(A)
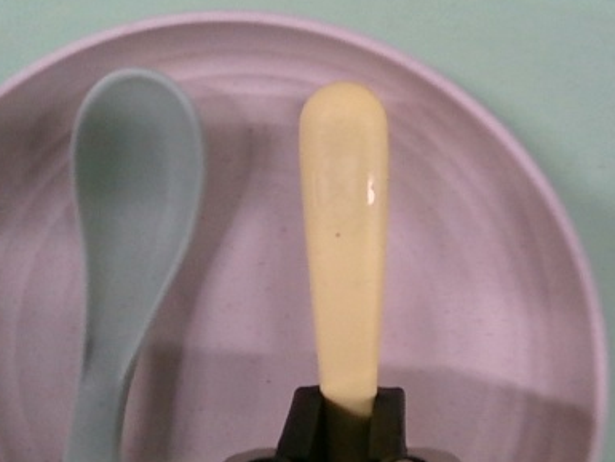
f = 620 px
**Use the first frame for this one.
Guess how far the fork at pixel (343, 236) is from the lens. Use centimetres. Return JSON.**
{"result_cm": 14.3}

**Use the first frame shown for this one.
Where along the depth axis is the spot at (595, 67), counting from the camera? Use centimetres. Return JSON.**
{"result_cm": 17.2}

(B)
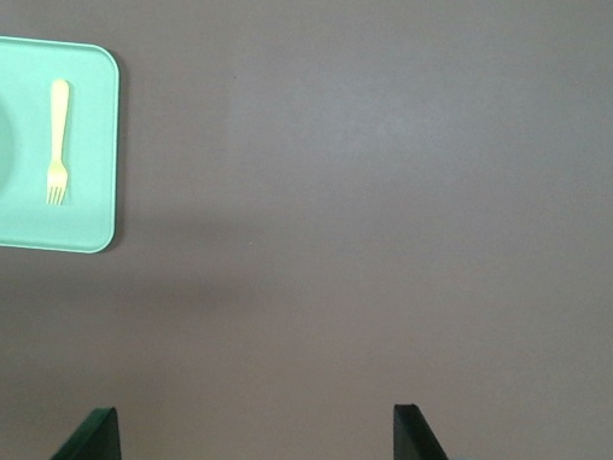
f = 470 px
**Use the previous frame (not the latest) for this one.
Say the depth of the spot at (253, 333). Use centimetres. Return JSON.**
{"result_cm": 19.3}

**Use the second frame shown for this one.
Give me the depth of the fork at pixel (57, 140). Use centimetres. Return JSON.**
{"result_cm": 59.3}

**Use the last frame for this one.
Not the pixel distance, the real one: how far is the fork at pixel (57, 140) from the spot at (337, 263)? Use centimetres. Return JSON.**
{"result_cm": 40.2}

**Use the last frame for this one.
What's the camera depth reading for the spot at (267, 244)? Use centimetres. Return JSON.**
{"result_cm": 63.0}

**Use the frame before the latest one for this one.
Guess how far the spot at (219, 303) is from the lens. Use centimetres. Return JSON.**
{"result_cm": 19.3}

